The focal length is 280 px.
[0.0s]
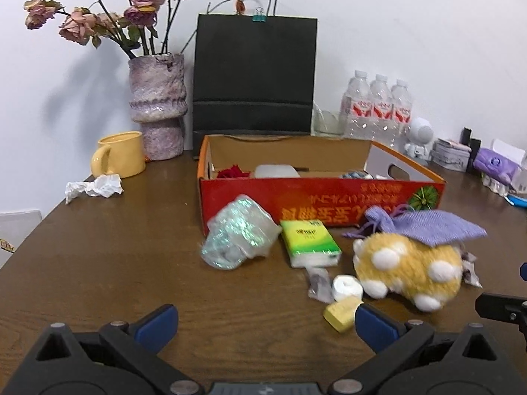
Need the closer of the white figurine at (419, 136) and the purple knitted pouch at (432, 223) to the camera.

The purple knitted pouch is closer.

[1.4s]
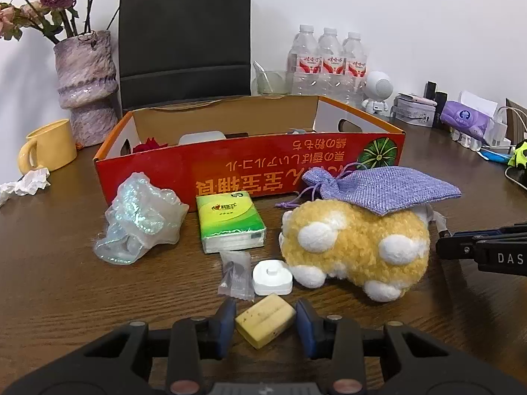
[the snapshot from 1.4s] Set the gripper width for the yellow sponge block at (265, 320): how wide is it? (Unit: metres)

It measures about 0.023 metres.

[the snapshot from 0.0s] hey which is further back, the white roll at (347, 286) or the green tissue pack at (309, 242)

My answer is the green tissue pack.

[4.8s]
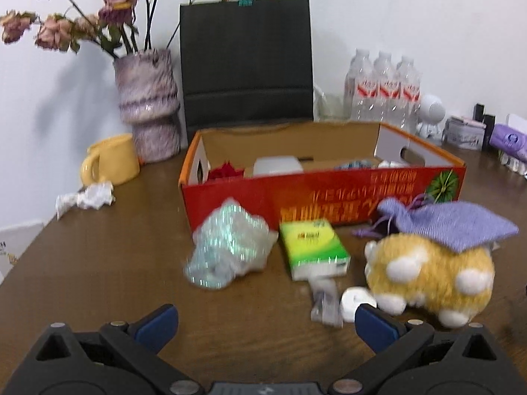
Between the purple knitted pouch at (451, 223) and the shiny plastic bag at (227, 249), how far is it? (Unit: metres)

Looks like 0.177 metres.

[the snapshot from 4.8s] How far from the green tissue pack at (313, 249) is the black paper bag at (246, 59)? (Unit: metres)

Close to 0.421 metres.

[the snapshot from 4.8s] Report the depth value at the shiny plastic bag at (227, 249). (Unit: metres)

Roughly 0.204 metres.

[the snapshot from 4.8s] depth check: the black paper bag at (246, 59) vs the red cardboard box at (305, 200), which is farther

The farther one is the black paper bag.

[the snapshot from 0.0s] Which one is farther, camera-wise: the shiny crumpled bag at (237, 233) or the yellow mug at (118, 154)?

I think the yellow mug.

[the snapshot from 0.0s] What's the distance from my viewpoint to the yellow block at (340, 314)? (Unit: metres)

Roughly 0.208 metres from the viewpoint.

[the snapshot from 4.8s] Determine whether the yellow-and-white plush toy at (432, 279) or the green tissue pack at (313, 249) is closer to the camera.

the yellow-and-white plush toy

